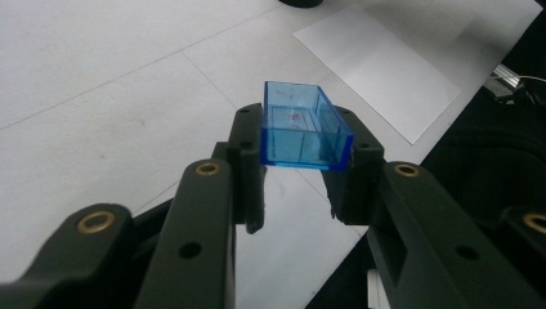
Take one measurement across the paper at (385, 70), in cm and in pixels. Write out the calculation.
Real size ≈ 14.6 cm
Edges: (327, 18), (436, 117)
Apparent size = sqrt((436 - 327)^2 + (117 - 18)^2) = 147 px
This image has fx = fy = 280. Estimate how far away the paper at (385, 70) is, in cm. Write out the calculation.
Distance = focal length * real size / apparent size = 280 * 14.6 / 147 = 27.8 cm
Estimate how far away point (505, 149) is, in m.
0.243
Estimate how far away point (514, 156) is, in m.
0.237
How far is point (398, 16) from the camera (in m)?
0.321
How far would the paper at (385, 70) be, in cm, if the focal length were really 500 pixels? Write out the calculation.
Distance = focal length * real size / apparent size = 500 * 14.6 / 147 = 49.7 cm
